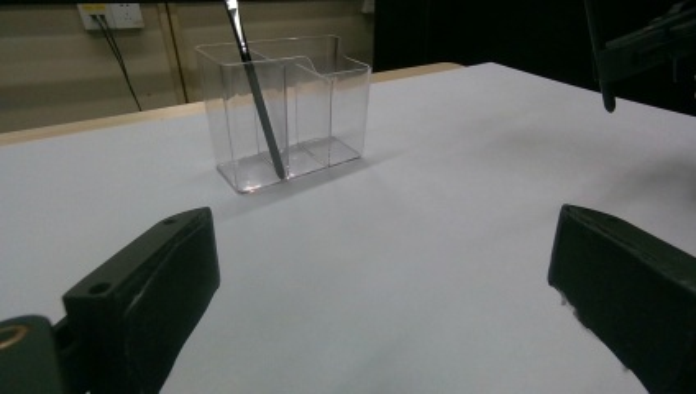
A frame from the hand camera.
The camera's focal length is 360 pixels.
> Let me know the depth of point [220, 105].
About 24.8 centimetres.
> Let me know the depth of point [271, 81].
About 24.7 centimetres.
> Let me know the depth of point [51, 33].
About 108.7 centimetres.
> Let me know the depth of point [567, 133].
About 42.1 centimetres.
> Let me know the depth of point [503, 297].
About 21.0 centimetres.
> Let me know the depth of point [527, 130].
About 42.4 centimetres.
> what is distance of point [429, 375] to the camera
About 16.9 centimetres.
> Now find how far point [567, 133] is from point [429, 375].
About 37.2 centimetres.
